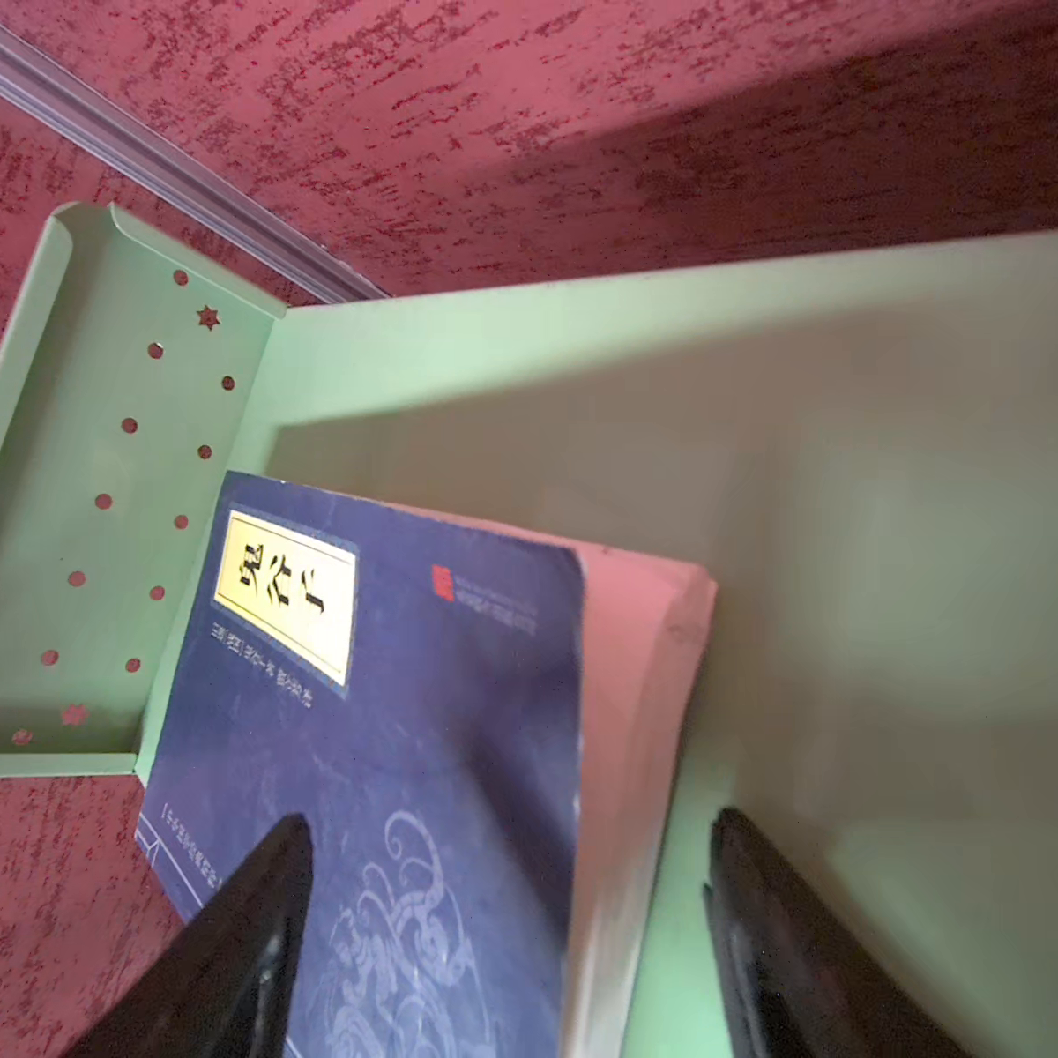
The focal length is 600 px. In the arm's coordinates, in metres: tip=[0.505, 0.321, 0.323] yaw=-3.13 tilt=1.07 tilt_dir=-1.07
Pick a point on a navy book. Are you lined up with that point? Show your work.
Navy book: at (379, 685)
Where the gripper would land, going straight down: (498, 853)
Gap right in the image: about -0.030 m
Gap up in the image: about 0.028 m
Image right, in the arm's axes = (cos(yaw), sin(yaw)) = (cos(-3.13), sin(-3.13)) = (-1.000, -0.012)
Image up, in the arm's axes = (-sin(yaw), cos(yaw)) = (0.012, -1.000)
Move = gap right * image right + gap up * image up = -0.030 * (-1.000, -0.012) + 0.028 * (0.012, -1.000) = (0.030, -0.028) m
Target = tip + move = (0.505, 0.321) + (0.030, -0.028) = (0.535, 0.293) m
Distance to move = sqrt(0.030^2 + (-0.028)^2) = 0.041 m
Lined up (within 0.02 m)? 0.041 >= 0.02, so no
